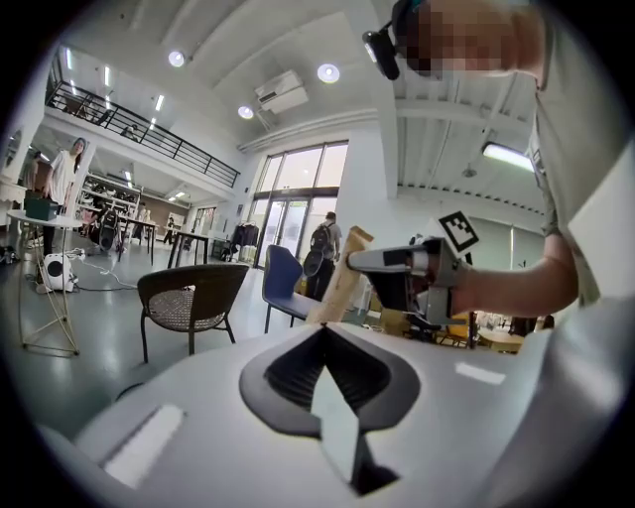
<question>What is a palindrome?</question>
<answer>A palindrome is a word or phrase that reads the same forwards and backwards, such as "level".</answer>
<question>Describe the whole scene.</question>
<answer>A wide fisheye view shows a high-ceilinged white room with tall windows, an upper level with a black railing, and several chairs and tables. In the foreground is a pale surface with a dark gripper part, and on the right a person with a blurred face holds a gripper device near a tan object. Other people stand in the background, including one wearing a backpack.</answer>
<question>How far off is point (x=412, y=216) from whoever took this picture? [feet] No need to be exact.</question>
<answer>9 ft.</answer>
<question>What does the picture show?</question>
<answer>A fisheye view of a large, bright indoor space where a person with a blurred face holds a gripper device with a black-and-white marker on it, near a tan object and some chairs.</answer>
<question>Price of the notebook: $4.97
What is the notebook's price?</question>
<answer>$4.97</answer>
